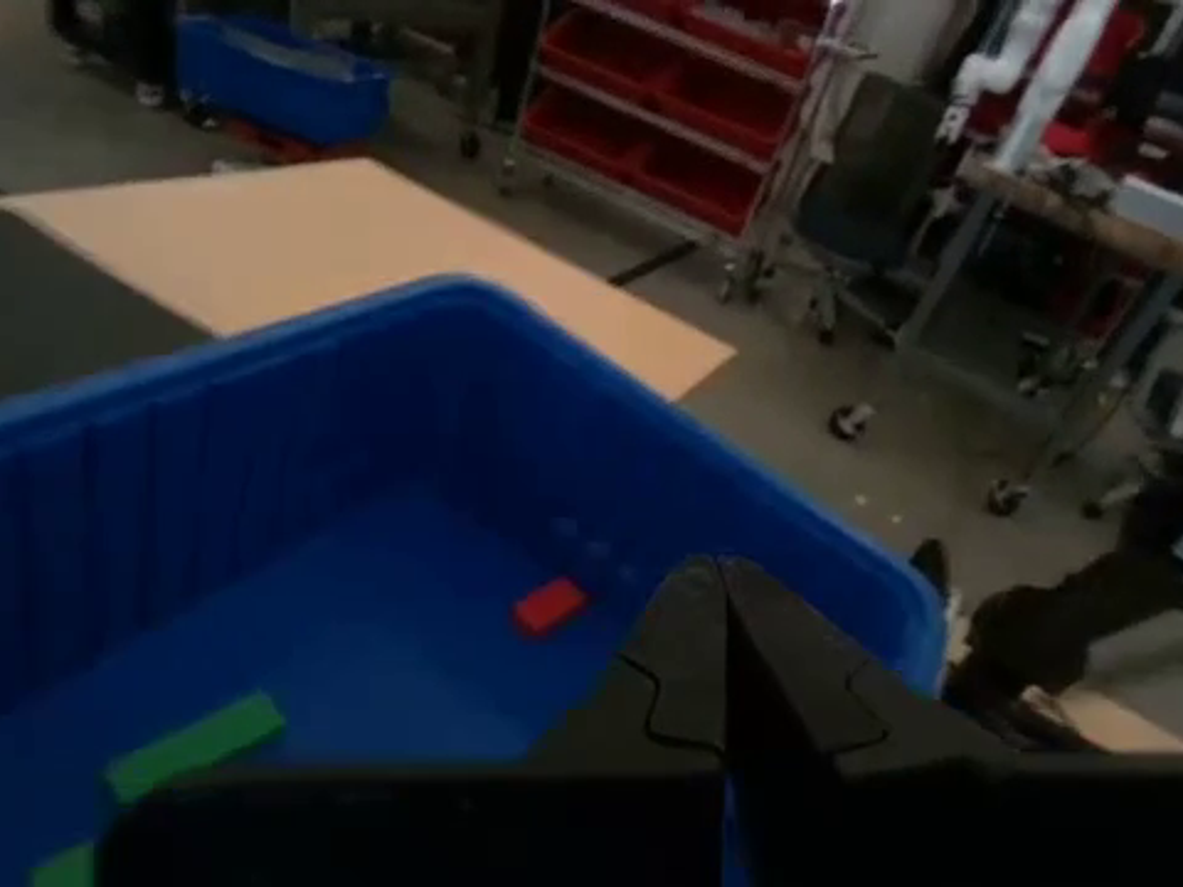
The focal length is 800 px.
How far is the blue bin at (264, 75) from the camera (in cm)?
256.7
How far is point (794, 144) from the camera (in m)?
3.36
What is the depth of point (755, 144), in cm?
330.1
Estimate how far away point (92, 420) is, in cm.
37.8
